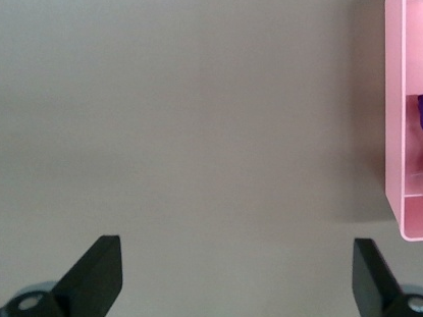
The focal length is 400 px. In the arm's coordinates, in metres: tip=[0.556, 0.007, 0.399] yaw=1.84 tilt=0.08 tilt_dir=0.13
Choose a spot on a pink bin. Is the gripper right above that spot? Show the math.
Pink bin: pixel (391, 112)
Going straight down, the gripper lands at: (260, 89)
Gap right in the picture: about 0.175 m
Gap up in the picture: about -0.028 m
Picture right, in the arm's axes = (cos(yaw), sin(yaw)) = (cos(1.84), sin(1.84)) = (-0.266, 0.964)
Picture up, in the arm's axes = (-sin(yaw), cos(yaw)) = (-0.964, -0.266)
Move = gap right * picture right + gap up * picture up = 0.175 * (-0.266, 0.964) + (-0.028) * (-0.964, -0.266) = (-0.020, 0.176) m
Target = tip + move = (0.556, 0.007) + (-0.020, 0.176) = (0.536, 0.183) m
Length of the move = sqrt((-0.020)^2 + 0.176^2) = 0.177 m
Lined up (within 0.02 m)? 0.177 >= 0.02, so no
